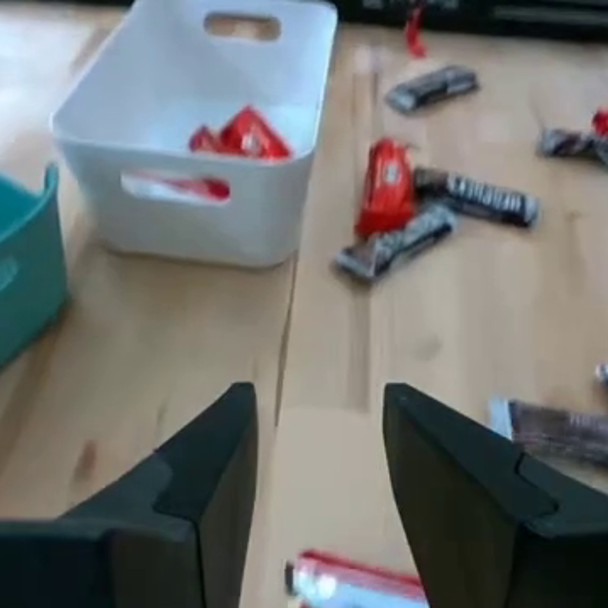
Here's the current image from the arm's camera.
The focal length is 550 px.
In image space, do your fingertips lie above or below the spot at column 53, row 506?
The fingertips appear above the spot at column 53, row 506 in the picture.

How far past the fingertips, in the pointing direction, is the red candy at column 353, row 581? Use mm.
Still 67 mm.

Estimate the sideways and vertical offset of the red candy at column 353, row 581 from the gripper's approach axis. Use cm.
In the gripper's own frame, pointing the fingers straight at the red candy at column 353, row 581 calls for a shift of 2.1 cm to the right and 11.6 cm down.

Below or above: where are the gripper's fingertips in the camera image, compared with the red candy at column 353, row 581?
The gripper's fingertips appear above the red candy at column 353, row 581 in the camera image.

